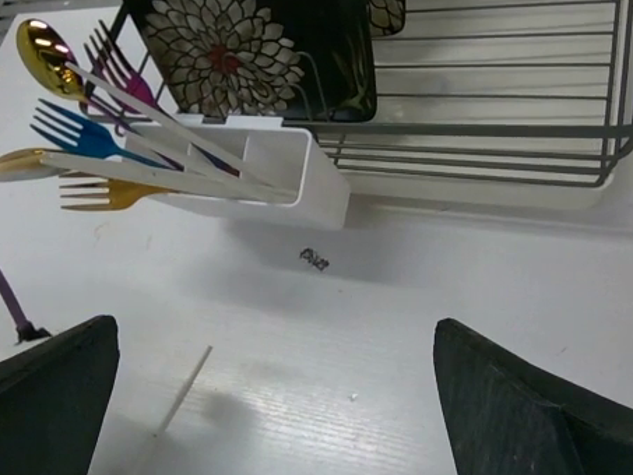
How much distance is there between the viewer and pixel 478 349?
0.116 m

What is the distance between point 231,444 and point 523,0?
0.448 m

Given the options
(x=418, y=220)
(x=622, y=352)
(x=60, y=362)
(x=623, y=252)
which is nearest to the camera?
(x=60, y=362)

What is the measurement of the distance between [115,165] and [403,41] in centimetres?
29.4

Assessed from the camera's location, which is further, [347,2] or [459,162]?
[459,162]

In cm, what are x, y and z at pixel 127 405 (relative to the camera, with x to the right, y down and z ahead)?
(-16.6, 14.8, 46.8)

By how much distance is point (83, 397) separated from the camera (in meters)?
0.122

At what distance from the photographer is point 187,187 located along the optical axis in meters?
0.350

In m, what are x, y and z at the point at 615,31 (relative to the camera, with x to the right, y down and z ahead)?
(0.230, -0.158, 0.434)

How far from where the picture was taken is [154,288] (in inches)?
20.15

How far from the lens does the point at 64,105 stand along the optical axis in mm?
656

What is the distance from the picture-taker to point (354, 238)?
47.4 centimetres

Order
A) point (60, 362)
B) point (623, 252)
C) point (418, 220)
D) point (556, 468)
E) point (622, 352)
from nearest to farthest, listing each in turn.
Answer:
point (556, 468) → point (60, 362) → point (622, 352) → point (623, 252) → point (418, 220)

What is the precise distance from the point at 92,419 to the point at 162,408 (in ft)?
1.167

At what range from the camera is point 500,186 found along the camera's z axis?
403mm

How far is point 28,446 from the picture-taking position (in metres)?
0.097

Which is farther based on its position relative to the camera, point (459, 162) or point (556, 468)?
point (459, 162)

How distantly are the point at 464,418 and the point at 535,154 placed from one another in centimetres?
32.8

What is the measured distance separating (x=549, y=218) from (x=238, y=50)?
282 millimetres

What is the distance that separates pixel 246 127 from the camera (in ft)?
1.200

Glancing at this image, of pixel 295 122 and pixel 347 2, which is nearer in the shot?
pixel 347 2

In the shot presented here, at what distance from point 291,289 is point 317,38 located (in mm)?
203

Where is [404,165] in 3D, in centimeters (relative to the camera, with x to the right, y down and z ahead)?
(7.1, -5.8, 45.1)
